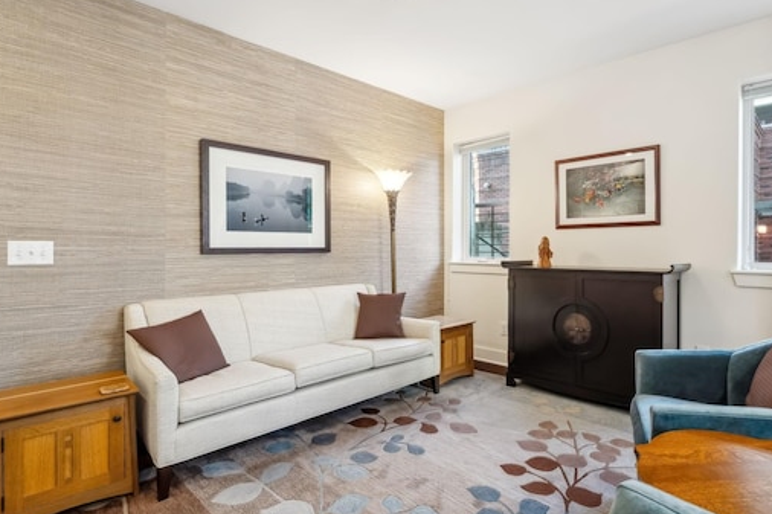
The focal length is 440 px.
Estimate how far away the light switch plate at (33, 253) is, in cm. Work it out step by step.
Edges: (7, 253), (54, 253)
Actual span ≈ 24.9 cm
Span in the image = 54 - 7 = 47 px
Distance = focal length × actual span / span in the image = 440 × 24.9 / 47 = 233.1 cm
